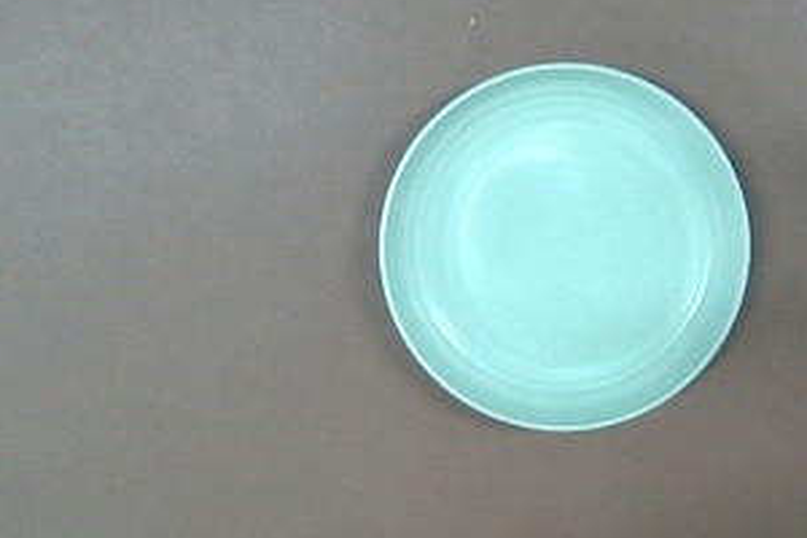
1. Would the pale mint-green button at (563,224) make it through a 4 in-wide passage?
no
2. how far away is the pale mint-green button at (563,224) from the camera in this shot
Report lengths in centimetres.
Roughly 54.2 cm from the viewpoint.
